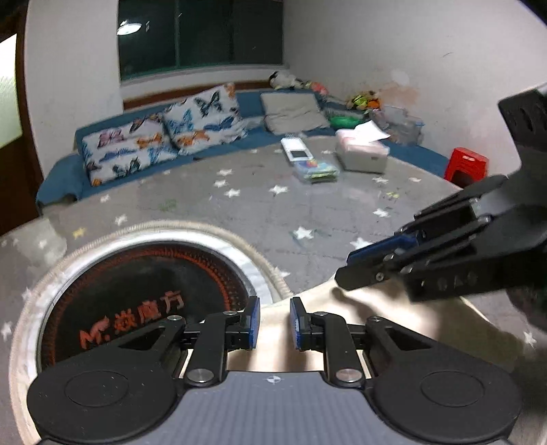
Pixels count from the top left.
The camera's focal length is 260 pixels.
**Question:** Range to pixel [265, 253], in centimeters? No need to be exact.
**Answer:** 27 cm.

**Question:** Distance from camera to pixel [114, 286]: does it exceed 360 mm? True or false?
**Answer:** False.

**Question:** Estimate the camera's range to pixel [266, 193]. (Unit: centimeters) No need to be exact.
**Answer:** 38 cm.

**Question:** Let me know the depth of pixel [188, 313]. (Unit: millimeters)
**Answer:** 206 mm.

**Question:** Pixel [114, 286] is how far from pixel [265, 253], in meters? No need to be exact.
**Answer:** 0.17 m.

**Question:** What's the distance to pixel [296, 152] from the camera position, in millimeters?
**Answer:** 504 mm.

